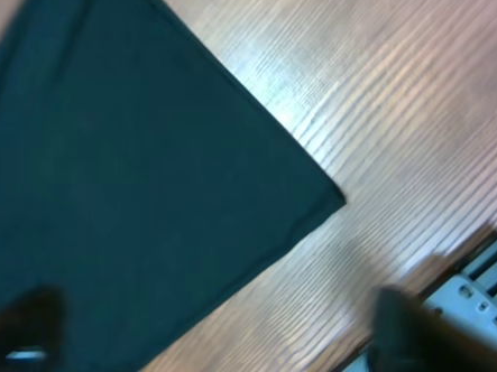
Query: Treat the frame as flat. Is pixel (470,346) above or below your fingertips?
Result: below
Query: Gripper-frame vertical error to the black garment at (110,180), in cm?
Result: down: 13.6 centimeters
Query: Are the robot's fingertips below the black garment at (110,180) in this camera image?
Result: yes
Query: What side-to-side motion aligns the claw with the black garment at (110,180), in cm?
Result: left: 14.0 centimeters
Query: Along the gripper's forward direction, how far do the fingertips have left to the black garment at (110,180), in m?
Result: 0.344 meters
